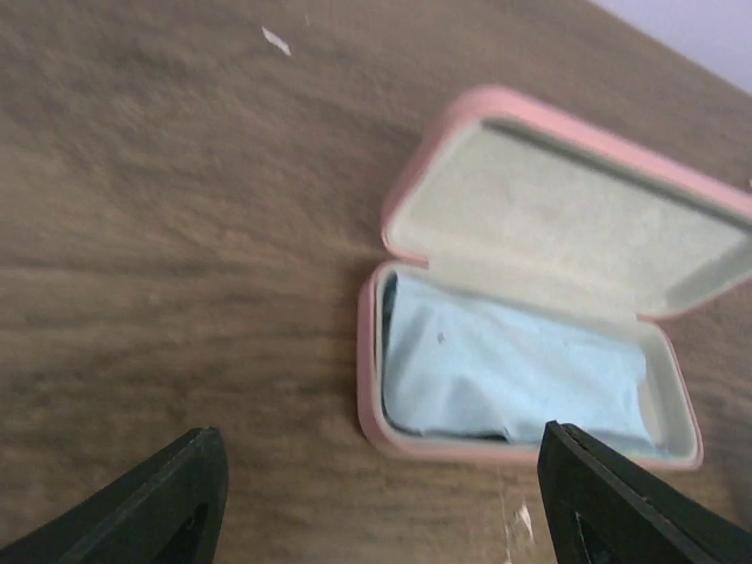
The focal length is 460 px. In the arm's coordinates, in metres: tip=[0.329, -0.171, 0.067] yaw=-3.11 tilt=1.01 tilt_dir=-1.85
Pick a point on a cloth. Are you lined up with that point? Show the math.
Cloth: at (476, 367)
Spot straight below the gripper: (300, 481)
Gap right in the image ~ 0.063 m
Gap up in the image ~ 0.043 m
Image right, in the arm's axes = (cos(yaw), sin(yaw)) = (cos(-3.11), sin(-3.11)) = (-1.000, -0.032)
Image up, in the arm's axes = (-sin(yaw), cos(yaw)) = (0.032, -1.000)
Move = gap right * image right + gap up * image up = 0.063 * (-1.000, -0.032) + 0.043 * (0.032, -1.000) = (-0.062, -0.045) m
Goal = tip + move = (0.329, -0.171) + (-0.062, -0.045) = (0.267, -0.216) m
Length of the move = sqrt((-0.062)**2 + (-0.045)**2) = 0.077 m
Lined up (within 0.02 m)? 0.077 >= 0.02, so no
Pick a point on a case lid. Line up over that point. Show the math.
Case lid: at (525, 205)
Spot straight below the gripper: (300, 481)
Gap right in the image ~ 0.064 m
Gap up in the image ~ 0.094 m
Image right, in the arm's axes = (cos(yaw), sin(yaw)) = (cos(-3.11), sin(-3.11)) = (-1.000, -0.032)
Image up, in the arm's axes = (-sin(yaw), cos(yaw)) = (0.032, -1.000)
Move = gap right * image right + gap up * image up = 0.064 * (-1.000, -0.032) + 0.094 * (0.032, -1.000) = (-0.061, -0.096) m
Goal = tip + move = (0.329, -0.171) + (-0.061, -0.096) = (0.268, -0.267) m
Length of the move = sqrt((-0.061)**2 + (-0.096)**2) = 0.114 m
Lined up already (within 0.02 m)? 0.114 >= 0.02, so no
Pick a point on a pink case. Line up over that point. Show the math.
Pink case: at (719, 208)
Spot straight below the gripper: (300, 481)
Gap right in the image ~ 0.125 m
Gap up in the image ~ 0.089 m
Image right, in the arm's axes = (cos(yaw), sin(yaw)) = (cos(-3.11), sin(-3.11)) = (-1.000, -0.032)
Image up, in the arm's axes = (-sin(yaw), cos(yaw)) = (0.032, -1.000)
Move = gap right * image right + gap up * image up = 0.125 * (-1.000, -0.032) + 0.089 * (0.032, -1.000) = (-0.122, -0.093) m
Goal = tip + move = (0.329, -0.171) + (-0.122, -0.093) = (0.207, -0.264) m
Length of the move = sqrt((-0.122)**2 + (-0.093)**2) = 0.153 m
Lined up already (within 0.02 m)? 0.153 >= 0.02, so no
